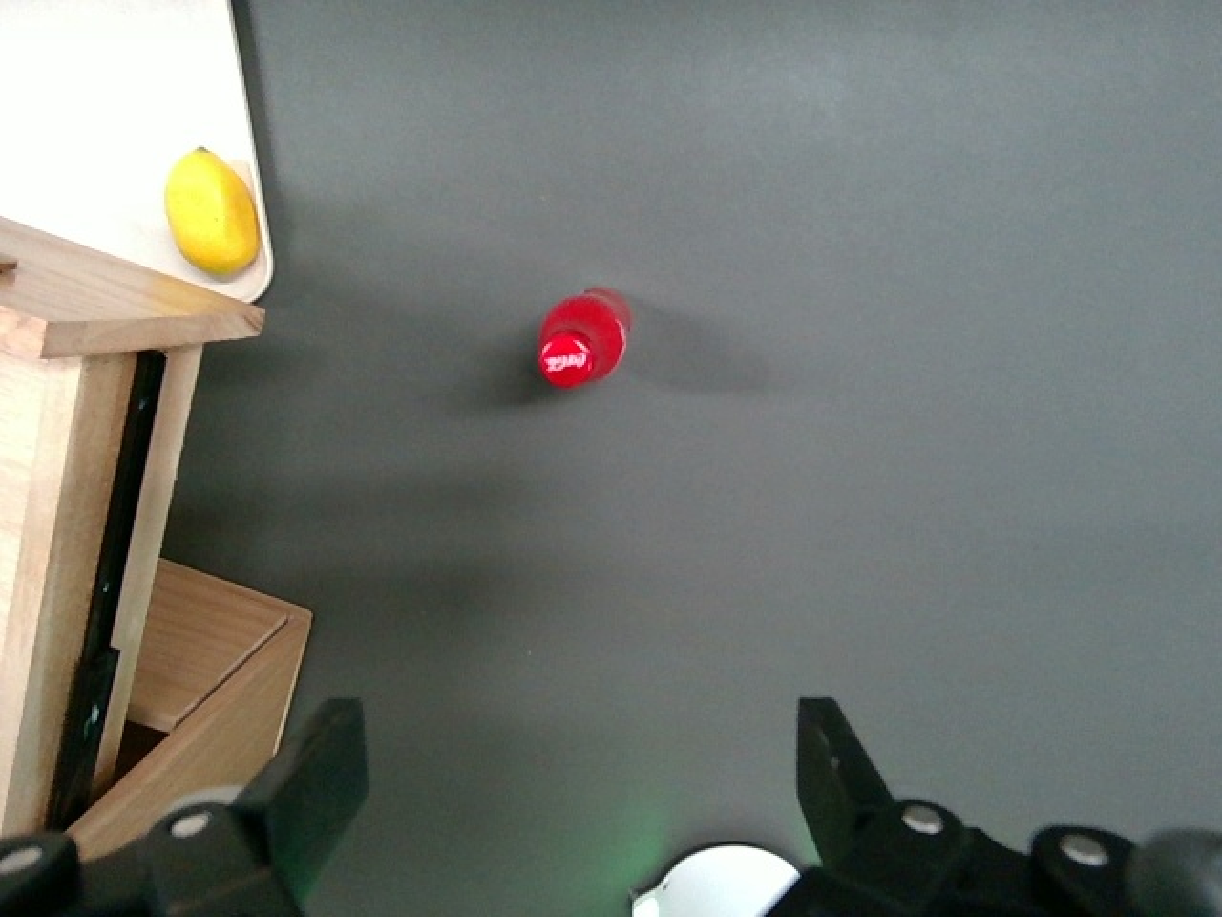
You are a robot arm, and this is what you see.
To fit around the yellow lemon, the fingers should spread 5.8 cm.
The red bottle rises 19.3 cm from the work surface.
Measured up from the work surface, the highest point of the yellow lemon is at 4.7 cm.
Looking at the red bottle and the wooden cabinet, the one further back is the red bottle.
